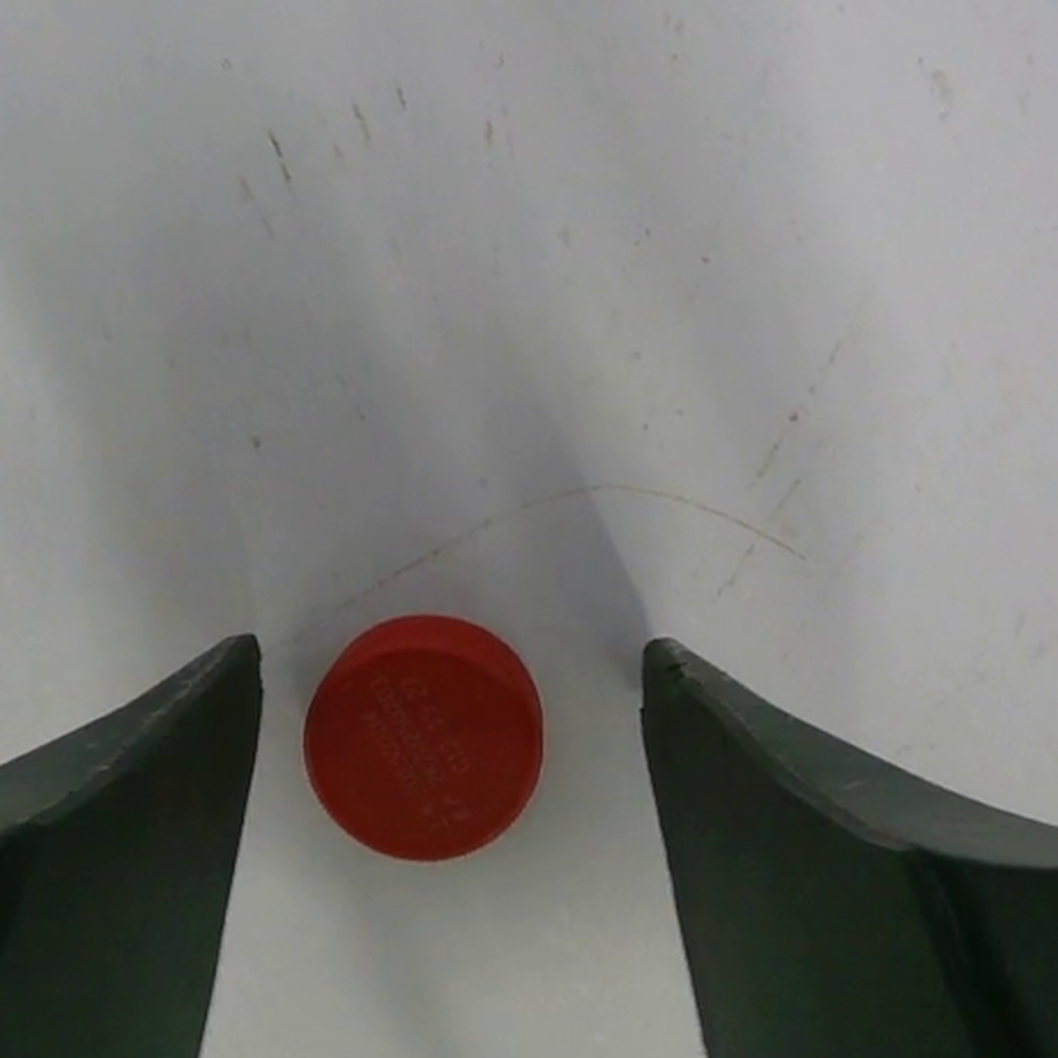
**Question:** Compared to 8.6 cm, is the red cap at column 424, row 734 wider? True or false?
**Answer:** False.

